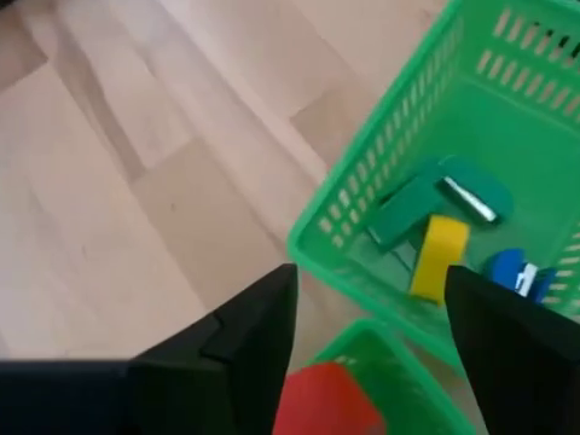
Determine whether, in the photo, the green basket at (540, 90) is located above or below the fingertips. Above
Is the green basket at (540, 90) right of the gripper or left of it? Right
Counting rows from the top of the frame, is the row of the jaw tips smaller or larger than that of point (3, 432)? Smaller
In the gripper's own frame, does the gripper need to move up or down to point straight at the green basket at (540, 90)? Up
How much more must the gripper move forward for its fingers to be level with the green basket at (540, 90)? About 4.4 inches
